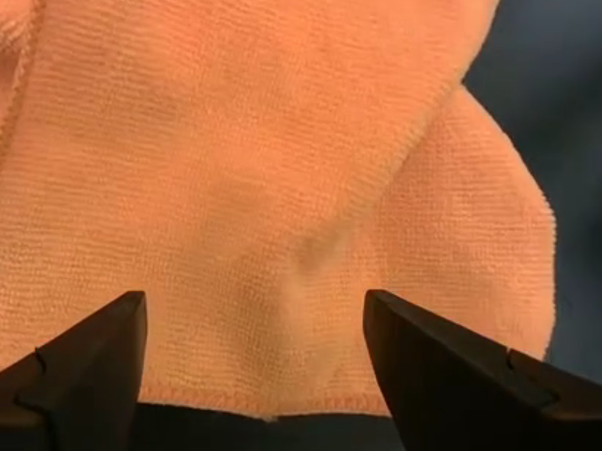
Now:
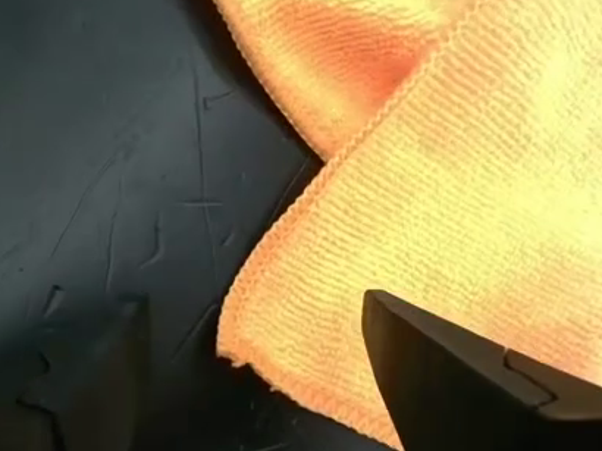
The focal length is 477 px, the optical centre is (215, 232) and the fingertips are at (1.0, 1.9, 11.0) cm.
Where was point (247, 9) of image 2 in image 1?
out of view
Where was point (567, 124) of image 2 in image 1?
[201, 73]
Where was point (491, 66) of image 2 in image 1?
[93, 52]
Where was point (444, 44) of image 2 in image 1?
[35, 45]
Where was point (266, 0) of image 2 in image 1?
out of view
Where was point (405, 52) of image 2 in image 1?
out of view
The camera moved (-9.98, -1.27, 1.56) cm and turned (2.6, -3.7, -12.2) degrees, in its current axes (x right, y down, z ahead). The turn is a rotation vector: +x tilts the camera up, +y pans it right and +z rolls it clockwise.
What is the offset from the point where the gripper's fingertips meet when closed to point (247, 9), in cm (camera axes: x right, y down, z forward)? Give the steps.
Match in image 1: out of view, so can't triangulate
Depth ≈ 12.2 cm
Right of the camera = (x - centre x) × depth / focal length = (247 - 215) × 12.2 / 477 = 0.8 cm
Down from the camera = (y - centre y) × depth / focal length = (9 - 232) × 12.2 / 477 = -5.7 cm
From the fingertips = (right, down, depth) - fingertips = (0.8, -5.7, 12.2) - (1.0, 1.9, 11.0) = (-0.2, -7.6, 1.2) cm
Between the fingers? no
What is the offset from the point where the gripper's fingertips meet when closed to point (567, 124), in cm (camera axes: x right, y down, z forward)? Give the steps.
Match in image 1: (201, 73)
Lens distortion: small
With the camera's turn undone = (201, 73) rotated by (-2.6, 3.7, 12.2) degrees = (263, 100)
Parallax in x = 263 - 567 = -304 px
Pixels from centre = 263 - 215 = 48 px
Depth = (focal length × move right - pixels from centre × move ahead) / parallax = (477 × (-9.98) - 48 × 1.56) / (-304) = (-4760.46 - 74.88) / (-304) = -4835.34 / (-304) = 15.9 cm
Right of the camera ≈ 11.9 cm
Down from the camera ≈ -3.6 cm
From the fingertips = (right, down, depth) - fingertips = (11.9, -3.6, 15.9) - (1.0, 1.9, 11.0) = (10.9, -5.5, 4.9) cm
Between the fingers? no
